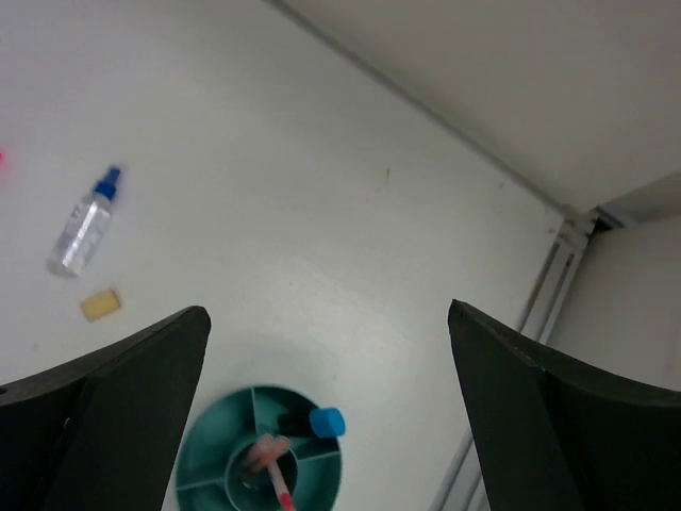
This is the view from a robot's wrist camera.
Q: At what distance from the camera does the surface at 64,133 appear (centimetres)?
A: The depth is 49.8 cm.
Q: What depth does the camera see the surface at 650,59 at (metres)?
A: I'd estimate 0.423 m.
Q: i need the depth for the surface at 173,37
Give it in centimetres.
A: It's roughly 56.0 cm from the lens.
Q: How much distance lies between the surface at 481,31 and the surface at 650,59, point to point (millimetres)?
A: approx 177 mm
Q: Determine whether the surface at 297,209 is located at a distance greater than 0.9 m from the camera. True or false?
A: false
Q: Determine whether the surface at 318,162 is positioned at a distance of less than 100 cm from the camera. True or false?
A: true
